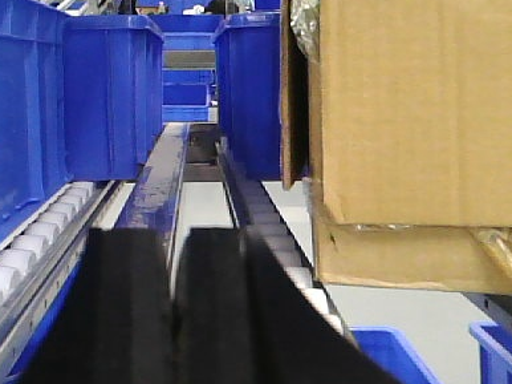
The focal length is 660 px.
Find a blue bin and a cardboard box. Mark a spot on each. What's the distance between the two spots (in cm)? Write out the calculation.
Blue bin: pixel (247, 37), depth ≈ 66.2 cm
Cardboard box: pixel (447, 130), depth ≈ 34.9 cm
Gap in the image plane ≈ 10.3 cm
Depth gap = 66.2 - 34.9 = 31.3 cm
Straight-line distance = √(gap in the image plane² + depth gap²) = √(10.3² + 31.3²) = 33.0 cm
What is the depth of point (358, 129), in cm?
35.4
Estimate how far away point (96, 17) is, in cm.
68.0
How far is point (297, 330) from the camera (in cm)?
8.3
